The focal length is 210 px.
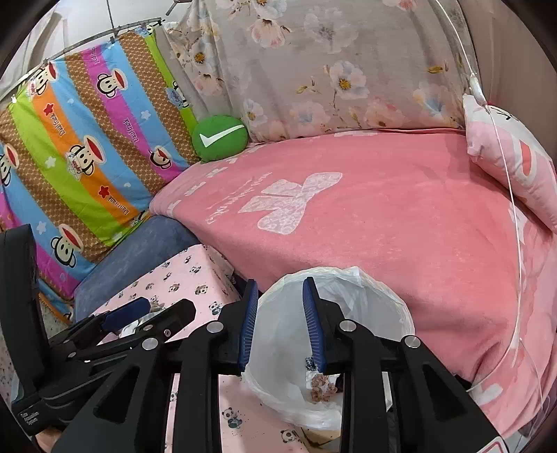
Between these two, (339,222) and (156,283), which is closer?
(339,222)

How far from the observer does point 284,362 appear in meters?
0.399

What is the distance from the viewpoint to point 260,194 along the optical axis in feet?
2.111

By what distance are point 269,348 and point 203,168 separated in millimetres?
1077

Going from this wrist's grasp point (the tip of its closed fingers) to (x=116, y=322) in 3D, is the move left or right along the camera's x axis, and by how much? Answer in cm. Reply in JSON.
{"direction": "left", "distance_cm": 15.2}

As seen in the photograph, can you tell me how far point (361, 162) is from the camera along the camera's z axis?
584 mm

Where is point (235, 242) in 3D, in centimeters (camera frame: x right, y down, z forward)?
(-11.3, 1.9, 53.9)

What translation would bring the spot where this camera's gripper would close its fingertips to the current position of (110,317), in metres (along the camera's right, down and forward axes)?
(-0.154, 0.038, 0.011)

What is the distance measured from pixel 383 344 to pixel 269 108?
1144 mm

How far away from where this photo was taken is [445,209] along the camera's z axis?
33.4 cm

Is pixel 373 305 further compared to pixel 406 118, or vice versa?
pixel 406 118

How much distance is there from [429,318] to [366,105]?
786 millimetres

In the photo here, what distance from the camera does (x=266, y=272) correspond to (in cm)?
52.2

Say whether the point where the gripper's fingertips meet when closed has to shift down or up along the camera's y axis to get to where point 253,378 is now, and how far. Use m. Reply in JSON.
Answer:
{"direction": "down", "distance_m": 0.156}

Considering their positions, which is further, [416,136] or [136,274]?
[136,274]

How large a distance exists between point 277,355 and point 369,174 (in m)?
0.490

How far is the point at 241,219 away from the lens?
55.3 cm

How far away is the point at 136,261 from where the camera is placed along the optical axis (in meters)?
0.750

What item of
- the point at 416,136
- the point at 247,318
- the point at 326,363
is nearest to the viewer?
the point at 326,363

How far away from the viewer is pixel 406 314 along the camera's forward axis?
251mm

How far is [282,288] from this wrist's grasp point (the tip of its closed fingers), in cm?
22.3

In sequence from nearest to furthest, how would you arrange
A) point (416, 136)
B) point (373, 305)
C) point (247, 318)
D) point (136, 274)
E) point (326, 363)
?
point (326, 363) → point (247, 318) → point (373, 305) → point (416, 136) → point (136, 274)

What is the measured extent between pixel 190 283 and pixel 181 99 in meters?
1.168

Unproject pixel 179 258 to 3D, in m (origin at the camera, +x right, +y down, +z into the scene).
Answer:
(-0.310, 0.073, 0.613)

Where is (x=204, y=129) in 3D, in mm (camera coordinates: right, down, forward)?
(-461, -645, 1162)

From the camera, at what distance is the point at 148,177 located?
3.351 feet

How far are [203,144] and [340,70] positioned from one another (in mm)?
893
